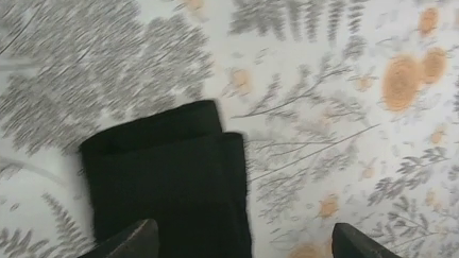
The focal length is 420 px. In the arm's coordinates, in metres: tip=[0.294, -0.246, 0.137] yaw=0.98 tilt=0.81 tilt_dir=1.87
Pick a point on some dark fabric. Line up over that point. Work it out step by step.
Dark fabric: at (169, 167)
Spot straight below the gripper: (145, 171)
Error right in the picture ≈ 0.013 m
Error up in the picture ≈ 0.000 m
Picture right, in the arm's axes = (cos(yaw), sin(yaw)) = (cos(0.98), sin(0.98)) = (0.557, 0.830)
Picture up, in the arm's axes = (-sin(yaw), cos(yaw)) = (-0.830, 0.557)
Move = error right * picture right + error up * picture up = 0.013 * (0.557, 0.830) + 0.000 * (-0.830, 0.557) = (0.007, 0.011) m
New position = tip + move = (0.294, -0.246) + (0.007, 0.011) = (0.301, -0.235) m
Distance to move = sqrt(0.007^2 + 0.011^2) = 0.013 m
Lined up before moving (within 0.02 m)? 0.013 < 0.02, so yes
